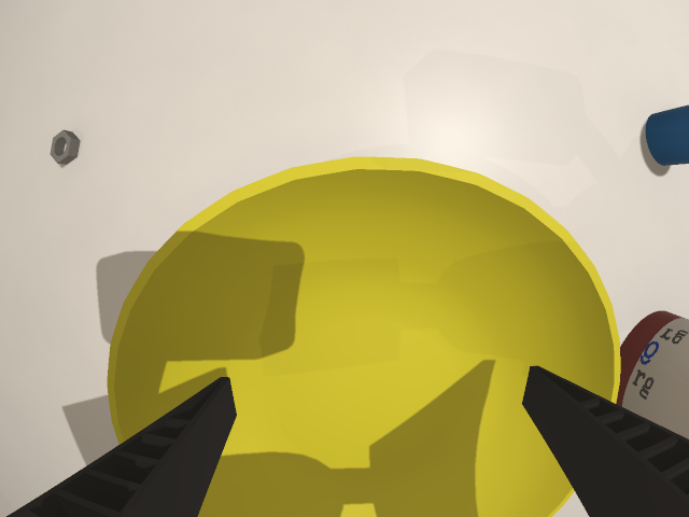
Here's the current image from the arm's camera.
**How deep is the nut at (60, 147) relative to the fingertips, in the gripper's pointing direction?
(A) 3.8 cm (B) 2.7 cm**
B

**How far up or down in the gripper frame must the TCP shift to be aligned with the cylinder at (669, 136)?
(A) up by 9.6 cm (B) down by 9.6 cm**
A

**From the wrist camera view, how far is pixel (205, 380) from the fingertips?
(A) 9.8 cm (B) 6.5 cm**
B

**Relative to the gripper, how far over to the left or right is the nut at (60, 147)?
(A) left by 13.9 cm (B) right by 13.9 cm**
A

**Estimate the left/right move needed to align the gripper with the bowl at (368, 340).**
Left by 0.4 cm.

**Is pixel (613, 32) at a distance of less than 8 cm from the tips of the gripper fingers?
(A) Yes (B) No**
B

